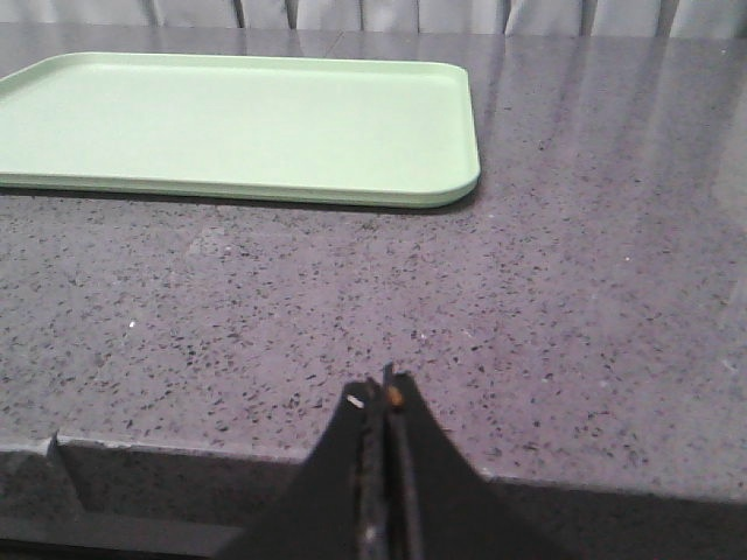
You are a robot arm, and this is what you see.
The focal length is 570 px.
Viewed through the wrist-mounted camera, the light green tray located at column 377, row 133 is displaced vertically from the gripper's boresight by 1.7 centimetres up.
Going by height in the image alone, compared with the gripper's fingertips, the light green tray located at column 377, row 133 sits higher.
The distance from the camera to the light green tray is 39.9 centimetres.
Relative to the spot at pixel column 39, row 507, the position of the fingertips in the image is higher.
